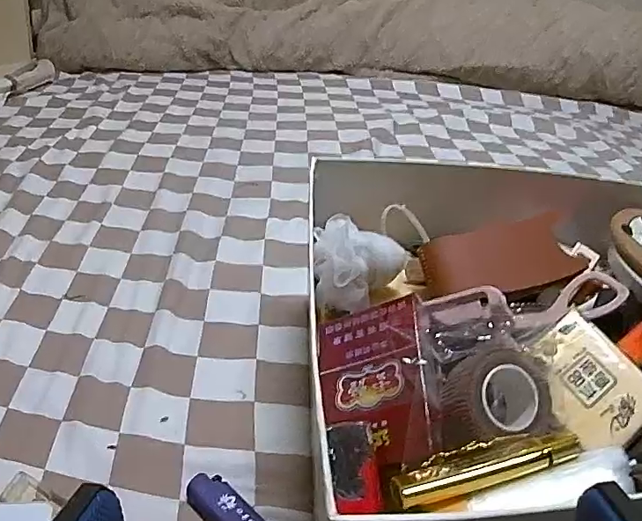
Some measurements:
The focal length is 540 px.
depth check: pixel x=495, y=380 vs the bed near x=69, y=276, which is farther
The bed near x=69, y=276 lies farther out.
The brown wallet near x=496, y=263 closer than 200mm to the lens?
no
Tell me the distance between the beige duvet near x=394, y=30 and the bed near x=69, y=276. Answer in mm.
The distance is about 759mm.
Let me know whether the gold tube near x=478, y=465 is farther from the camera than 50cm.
no
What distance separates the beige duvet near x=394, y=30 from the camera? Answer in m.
0.93m, roughly.
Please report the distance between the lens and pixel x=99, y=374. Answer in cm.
Approximately 32cm.
